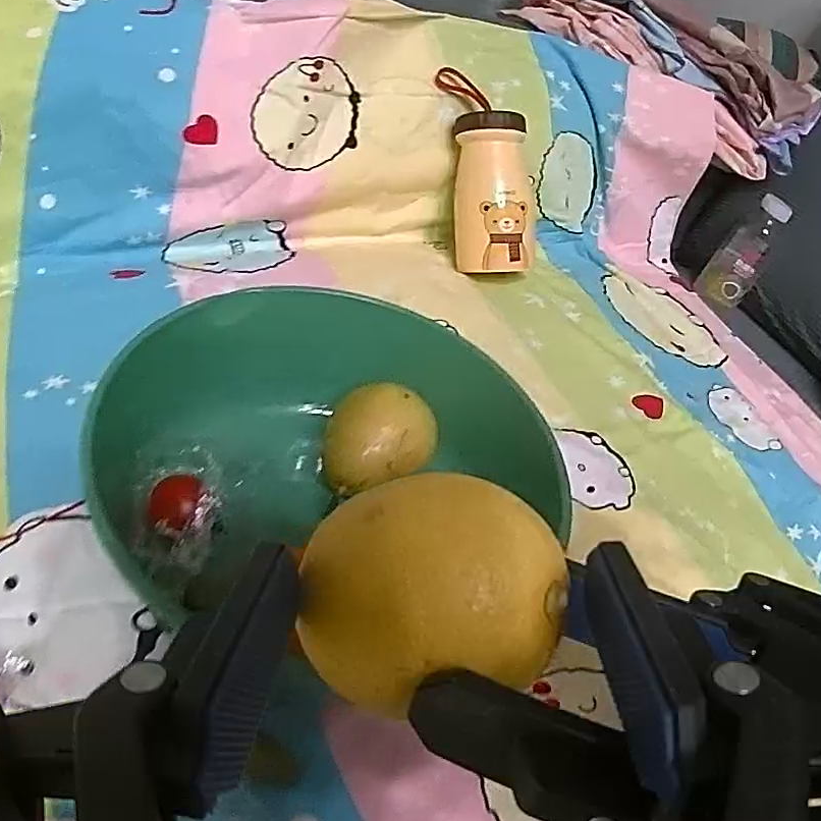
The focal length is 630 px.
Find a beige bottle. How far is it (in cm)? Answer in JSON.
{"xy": [492, 180], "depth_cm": 49.8}
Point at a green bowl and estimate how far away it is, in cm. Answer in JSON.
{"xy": [232, 387], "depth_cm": 31.2}
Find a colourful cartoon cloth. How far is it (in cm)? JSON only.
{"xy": [0, 111], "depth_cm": 31.5}
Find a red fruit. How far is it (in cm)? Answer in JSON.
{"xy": [175, 497], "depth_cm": 25.9}
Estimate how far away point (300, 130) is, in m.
0.44
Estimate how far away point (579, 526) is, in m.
0.36
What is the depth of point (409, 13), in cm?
46.6
